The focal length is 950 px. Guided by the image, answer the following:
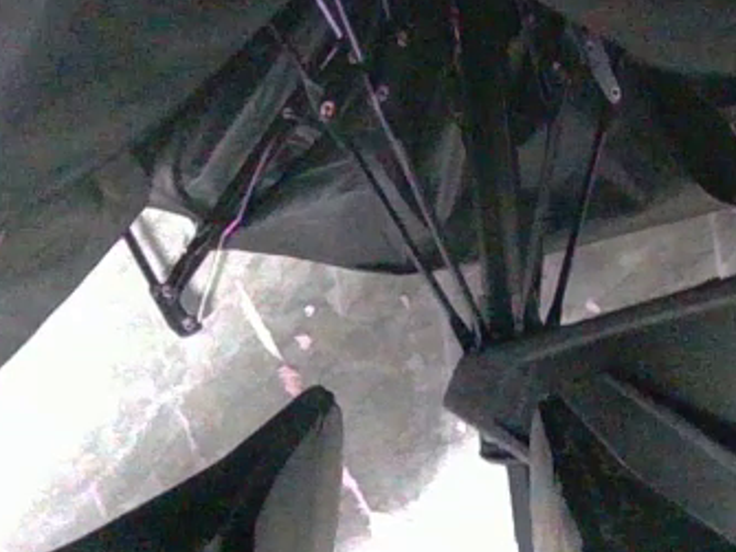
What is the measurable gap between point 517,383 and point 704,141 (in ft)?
0.36

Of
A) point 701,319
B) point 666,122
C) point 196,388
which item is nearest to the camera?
point 701,319

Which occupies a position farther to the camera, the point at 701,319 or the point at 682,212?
the point at 682,212

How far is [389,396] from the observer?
27.1 centimetres

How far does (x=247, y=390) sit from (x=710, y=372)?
151mm

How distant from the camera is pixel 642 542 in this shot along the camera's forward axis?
87 millimetres

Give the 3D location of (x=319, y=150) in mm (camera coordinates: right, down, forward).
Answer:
(-13, -35, 269)

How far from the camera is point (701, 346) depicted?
0.16 meters

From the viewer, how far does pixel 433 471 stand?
26.9cm

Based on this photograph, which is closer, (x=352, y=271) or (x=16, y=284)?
(x=16, y=284)

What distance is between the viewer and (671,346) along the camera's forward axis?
0.533ft

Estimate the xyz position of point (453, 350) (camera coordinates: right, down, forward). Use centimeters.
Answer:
(2.5, 2.1, 26.8)

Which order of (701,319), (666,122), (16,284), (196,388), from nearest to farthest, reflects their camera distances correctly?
(701,319), (16,284), (666,122), (196,388)

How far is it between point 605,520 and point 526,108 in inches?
7.00

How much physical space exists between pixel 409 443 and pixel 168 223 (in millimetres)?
93

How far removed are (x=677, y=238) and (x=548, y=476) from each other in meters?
0.15

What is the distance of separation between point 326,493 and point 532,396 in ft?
0.20

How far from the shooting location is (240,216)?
10.77 inches

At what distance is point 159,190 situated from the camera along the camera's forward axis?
0.911 ft

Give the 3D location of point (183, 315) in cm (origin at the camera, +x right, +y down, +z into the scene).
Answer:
(-5.2, 1.1, 27.8)

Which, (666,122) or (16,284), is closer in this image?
(16,284)

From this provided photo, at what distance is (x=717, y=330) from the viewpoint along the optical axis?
0.16 meters

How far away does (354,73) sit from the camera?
26.6cm
